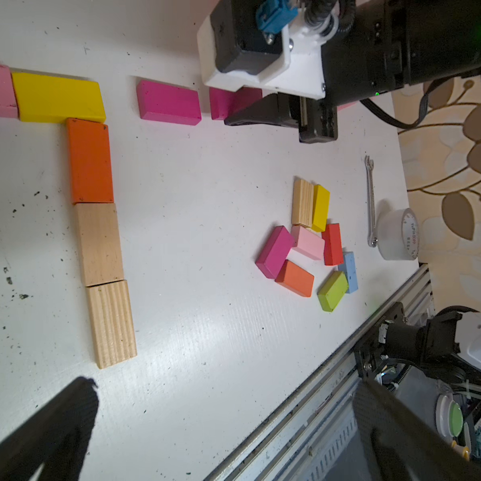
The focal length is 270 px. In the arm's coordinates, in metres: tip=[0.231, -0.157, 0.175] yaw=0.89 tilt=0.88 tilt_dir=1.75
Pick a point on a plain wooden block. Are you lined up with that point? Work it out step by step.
Plain wooden block: pixel (114, 346)
Going straight down, the gripper lands at: (111, 333)
Gap right in the picture ≈ 0.003 m
Gap up in the picture ≈ -0.010 m
Picture right, in the arm's axes = (cos(yaw), sin(yaw)) = (cos(0.89), sin(0.89)) = (0.629, 0.777)
Picture up, in the arm's axes = (-sin(yaw), cos(yaw)) = (-0.777, 0.629)
Move = gap right × picture right + gap up × picture up = 0.003 × (0.629, 0.777) + (-0.010) × (-0.777, 0.629) = (0.010, -0.004) m
New position = tip + move = (0.231, -0.157) + (0.010, -0.004) = (0.241, -0.161) m
Distance to move = √(0.010² + (-0.004)²) = 0.011 m
Lined up (within 0.02 m)? 0.011 < 0.02, so yes
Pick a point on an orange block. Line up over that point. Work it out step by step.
Orange block: pixel (88, 134)
Going straight down, the gripper lands at: (111, 333)
Gap right in the picture ≈ -0.028 m
Gap up in the picture ≈ 0.144 m
Picture right, in the arm's axes = (cos(yaw), sin(yaw)) = (cos(0.89), sin(0.89)) = (0.629, 0.777)
Picture up, in the arm's axes = (-sin(yaw), cos(yaw)) = (-0.777, 0.629)
Move = gap right × picture right + gap up × picture up = -0.028 × (0.629, 0.777) + 0.144 × (-0.777, 0.629) = (-0.130, 0.069) m
New position = tip + move = (0.231, -0.157) + (-0.130, 0.069) = (0.101, -0.088) m
Distance to move = √((-0.130)² + 0.069²) = 0.147 m
Lined up before the move (within 0.02 m)? 0.147 ≥ 0.02, so no
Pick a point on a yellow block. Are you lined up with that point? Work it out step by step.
Yellow block: pixel (53, 99)
Going straight down, the gripper lands at: (111, 333)
Gap right in the picture ≈ -0.053 m
Gap up in the picture ≈ 0.162 m
Picture right, in the arm's axes = (cos(yaw), sin(yaw)) = (cos(0.89), sin(0.89)) = (0.629, 0.777)
Picture up, in the arm's axes = (-sin(yaw), cos(yaw)) = (-0.777, 0.629)
Move = gap right × picture right + gap up × picture up = -0.053 × (0.629, 0.777) + 0.162 × (-0.777, 0.629) = (-0.159, 0.061) m
New position = tip + move = (0.231, -0.157) + (-0.159, 0.061) = (0.072, -0.096) m
Distance to move = √((-0.159)² + 0.061²) = 0.170 m
Lined up (within 0.02 m)? 0.170 ≥ 0.02, so no
